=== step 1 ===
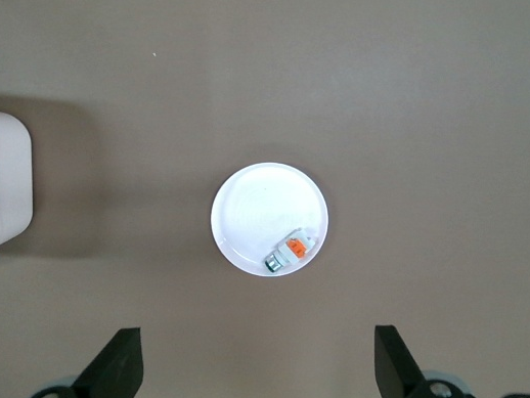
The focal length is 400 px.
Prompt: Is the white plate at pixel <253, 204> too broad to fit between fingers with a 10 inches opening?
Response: no

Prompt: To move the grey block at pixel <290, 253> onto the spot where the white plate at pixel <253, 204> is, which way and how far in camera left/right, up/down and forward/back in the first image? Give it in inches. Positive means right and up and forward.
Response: -2.3, 3.0, 0.2

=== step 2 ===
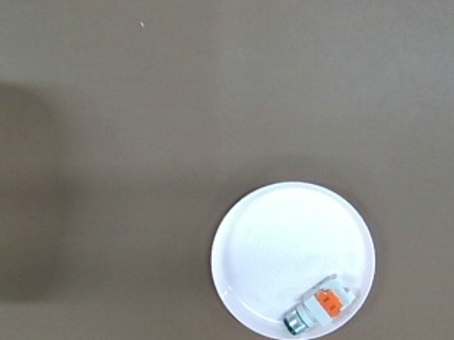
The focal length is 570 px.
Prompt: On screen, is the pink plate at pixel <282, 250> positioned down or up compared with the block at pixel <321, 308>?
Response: up

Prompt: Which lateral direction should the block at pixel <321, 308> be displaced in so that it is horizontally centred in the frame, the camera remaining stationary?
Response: left

